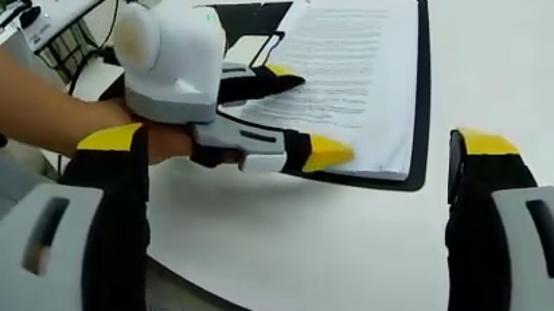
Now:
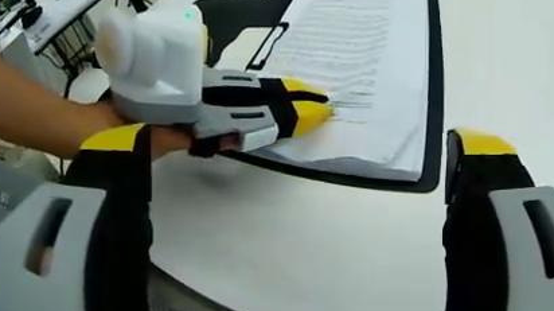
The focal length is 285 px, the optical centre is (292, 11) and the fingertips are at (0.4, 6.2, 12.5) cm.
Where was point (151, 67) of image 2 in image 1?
[173, 64]
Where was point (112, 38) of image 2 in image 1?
[136, 32]
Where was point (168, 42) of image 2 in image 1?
[192, 40]
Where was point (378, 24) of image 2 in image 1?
[371, 35]
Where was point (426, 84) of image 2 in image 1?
[415, 91]
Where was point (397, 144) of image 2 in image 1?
[390, 147]
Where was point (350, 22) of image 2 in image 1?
[344, 32]
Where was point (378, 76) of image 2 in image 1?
[371, 82]
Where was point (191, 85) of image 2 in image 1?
[209, 85]
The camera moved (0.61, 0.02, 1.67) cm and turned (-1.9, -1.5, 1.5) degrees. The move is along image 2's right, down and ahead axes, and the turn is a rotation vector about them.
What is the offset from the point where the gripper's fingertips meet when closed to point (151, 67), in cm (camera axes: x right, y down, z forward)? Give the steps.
Same point in image 1: (173, 64)
Lens distortion: too large to triangulate
Estimated depth ≈ 15.1 cm
Right of the camera ≈ -8.3 cm
Down from the camera ≈ 3.3 cm
From the fingertips = (right, down, depth) - fingertips = (-8.3, 3.3, 15.1) - (0.4, 6.2, 12.5) = (-8.7, -2.9, 2.6) cm
Between the fingers? no
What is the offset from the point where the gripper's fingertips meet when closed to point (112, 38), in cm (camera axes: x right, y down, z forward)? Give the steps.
Same point in image 1: (136, 32)
Lens distortion: too large to triangulate
Estimated depth ≈ 14.0 cm
Right of the camera ≈ -10.4 cm
Down from the camera ≈ 1.6 cm
From the fingertips = (right, down, depth) - fingertips = (-10.4, 1.6, 14.0) - (0.4, 6.2, 12.5) = (-10.8, -4.6, 1.5) cm
Between the fingers? no
